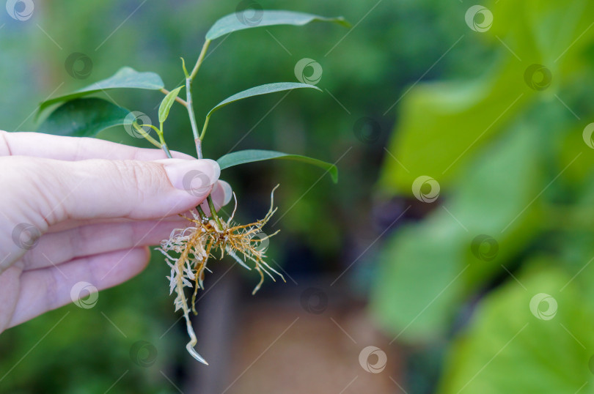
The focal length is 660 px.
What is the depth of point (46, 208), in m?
0.20
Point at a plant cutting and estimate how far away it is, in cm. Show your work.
Position in the image: (202, 224)
Opposite edges: (182, 60), (205, 362)
Size in the image = √((205 − 182)² + (362 − 60)²) = 303 px
True size ≈ 9.9 cm
Depth = focal length × true size / size in the image = 660 × 9.9 / 303 = 21.6 cm
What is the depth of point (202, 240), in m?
0.21
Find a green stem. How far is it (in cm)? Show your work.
Position in the image: (195, 126)
Opposite edges: (204, 42), (220, 228)
Size in the image = √((220 − 204)² + (228 − 42)²) = 187 px
True size ≈ 5.6 cm
Depth = focal length × true size / size in the image = 660 × 5.6 / 187 = 19.8 cm
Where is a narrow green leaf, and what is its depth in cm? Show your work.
Position in the image: (265, 21)
Opposite edges: (206, 33), (344, 18)
Size in the image = √((344 − 206)² + (33 − 18)²) = 139 px
True size ≈ 4.6 cm
Depth = focal length × true size / size in the image = 660 × 4.6 / 139 = 21.8 cm
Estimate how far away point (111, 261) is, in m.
0.27
